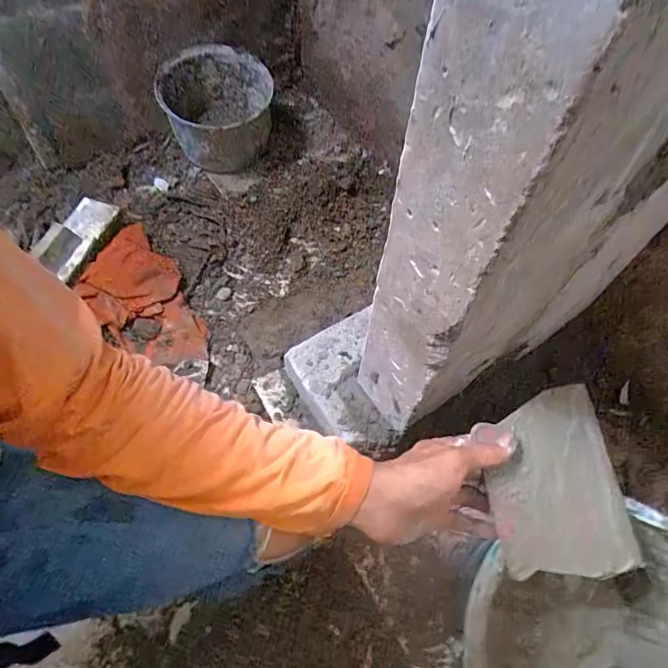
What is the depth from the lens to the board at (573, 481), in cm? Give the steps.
Opposite edges: (546, 389), (606, 577)
Actual size across the view ≈ 18.5 cm
Size in pixels = √((606 − 546)² + (577 − 389)²) = 197 px
Focal length ≈ 450 px
Depth = focal length × actual size / size in pixels = 450 × 18.5 / 197 = 42.3 cm
